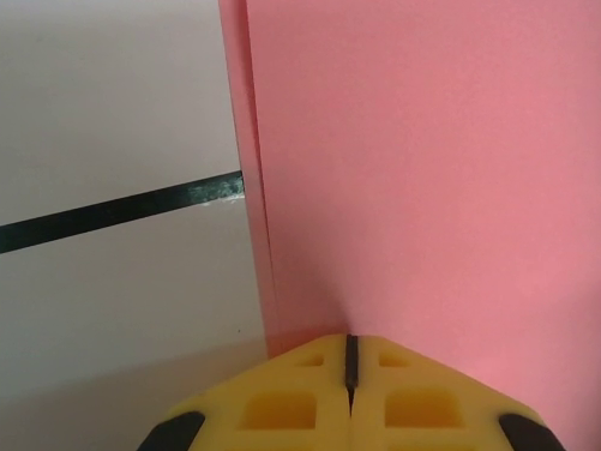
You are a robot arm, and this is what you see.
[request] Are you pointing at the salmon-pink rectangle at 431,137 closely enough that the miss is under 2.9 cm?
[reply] no
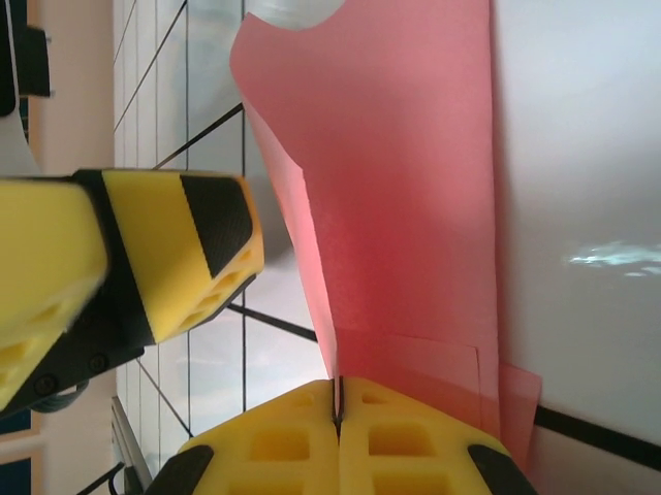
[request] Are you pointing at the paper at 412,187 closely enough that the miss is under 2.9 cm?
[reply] no
